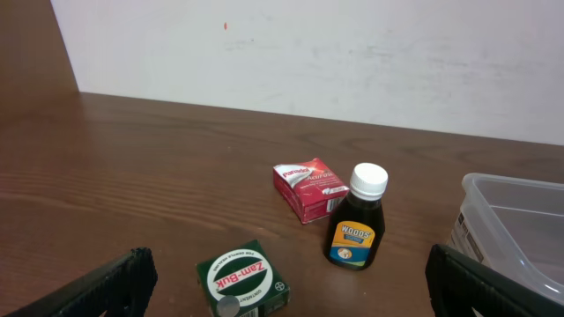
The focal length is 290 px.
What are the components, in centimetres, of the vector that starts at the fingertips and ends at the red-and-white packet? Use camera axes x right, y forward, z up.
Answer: 3.3, 25.3, 0.1
